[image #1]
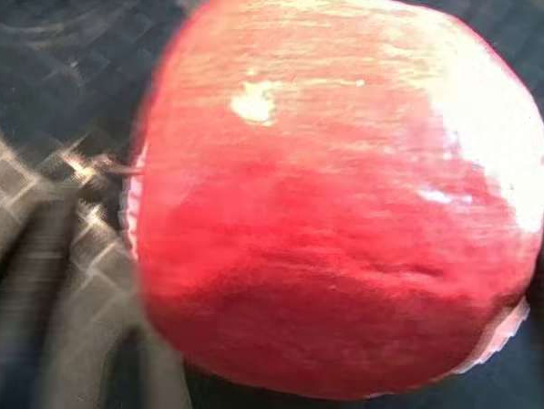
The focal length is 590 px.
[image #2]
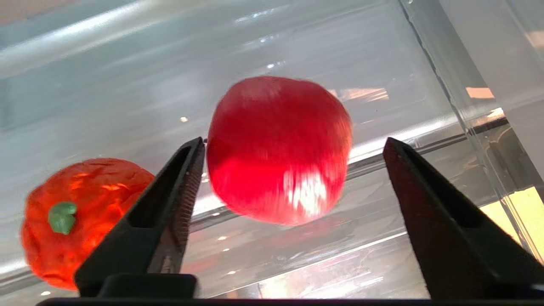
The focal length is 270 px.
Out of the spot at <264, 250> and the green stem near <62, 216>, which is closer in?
The green stem near <62, 216>.
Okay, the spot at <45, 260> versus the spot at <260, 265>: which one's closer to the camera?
The spot at <45, 260> is nearer.
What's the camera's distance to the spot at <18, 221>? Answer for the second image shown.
Around 21.0 cm.
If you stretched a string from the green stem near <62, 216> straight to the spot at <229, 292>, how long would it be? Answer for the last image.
About 15.2 cm.
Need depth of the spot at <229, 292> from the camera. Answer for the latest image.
Around 23.7 cm.
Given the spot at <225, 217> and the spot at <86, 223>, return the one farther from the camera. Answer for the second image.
I'd go with the spot at <225, 217>.
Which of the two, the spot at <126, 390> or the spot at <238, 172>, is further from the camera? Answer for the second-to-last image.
That would be the spot at <126, 390>.
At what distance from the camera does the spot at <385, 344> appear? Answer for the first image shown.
The spot at <385, 344> sits about 9.6 cm away.
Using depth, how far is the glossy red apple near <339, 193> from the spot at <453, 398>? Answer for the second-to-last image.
Roughly 7.9 cm in a straight line.
